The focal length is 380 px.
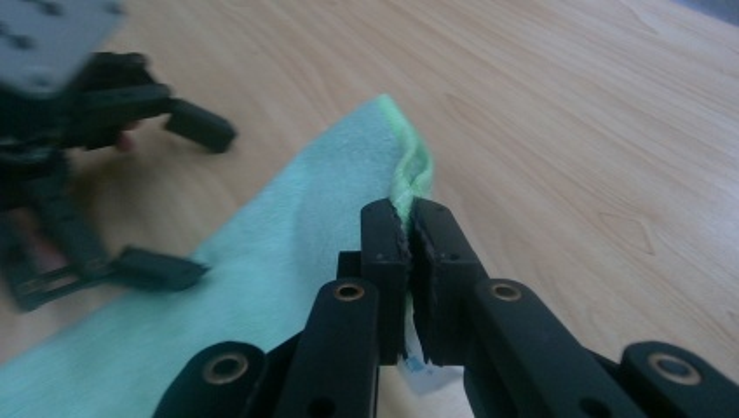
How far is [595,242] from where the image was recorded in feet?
0.657

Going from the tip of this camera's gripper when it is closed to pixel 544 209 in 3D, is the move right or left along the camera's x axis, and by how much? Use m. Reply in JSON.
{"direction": "right", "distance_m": 0.090}

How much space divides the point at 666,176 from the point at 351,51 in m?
0.235

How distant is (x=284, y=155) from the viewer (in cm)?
25.0

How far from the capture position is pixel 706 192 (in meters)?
0.213

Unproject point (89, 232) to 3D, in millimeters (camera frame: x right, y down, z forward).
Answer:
(-122, 11, 165)

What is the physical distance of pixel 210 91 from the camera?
292 millimetres

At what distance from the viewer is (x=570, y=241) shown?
0.663 feet

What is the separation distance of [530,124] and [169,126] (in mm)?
231

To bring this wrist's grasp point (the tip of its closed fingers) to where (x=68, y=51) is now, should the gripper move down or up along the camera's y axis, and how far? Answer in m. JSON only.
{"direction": "up", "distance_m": 0.072}

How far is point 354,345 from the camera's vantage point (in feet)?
0.190

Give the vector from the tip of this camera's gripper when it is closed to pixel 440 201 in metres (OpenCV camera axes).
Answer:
(0.033, -0.011, 0.109)

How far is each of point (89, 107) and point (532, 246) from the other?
237mm

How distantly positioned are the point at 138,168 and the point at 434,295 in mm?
248

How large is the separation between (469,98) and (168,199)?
21.2 cm

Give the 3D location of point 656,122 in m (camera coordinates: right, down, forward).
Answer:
(0.186, -0.056, 0.244)

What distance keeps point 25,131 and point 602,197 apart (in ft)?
0.940

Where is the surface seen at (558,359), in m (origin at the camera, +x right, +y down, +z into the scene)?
(0.027, 0.022, 0.054)

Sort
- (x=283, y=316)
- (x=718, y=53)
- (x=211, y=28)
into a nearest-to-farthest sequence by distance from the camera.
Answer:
(x=283, y=316) → (x=718, y=53) → (x=211, y=28)

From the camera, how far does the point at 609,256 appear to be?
0.643 feet

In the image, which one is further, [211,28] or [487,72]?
[211,28]

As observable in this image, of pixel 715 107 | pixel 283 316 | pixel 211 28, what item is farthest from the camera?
pixel 211 28

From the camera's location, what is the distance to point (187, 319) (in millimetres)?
190

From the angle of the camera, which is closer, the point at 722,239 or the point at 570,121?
the point at 722,239

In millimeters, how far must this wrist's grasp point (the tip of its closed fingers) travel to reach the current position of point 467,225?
110

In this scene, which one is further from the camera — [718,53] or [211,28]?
[211,28]

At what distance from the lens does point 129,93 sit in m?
0.206
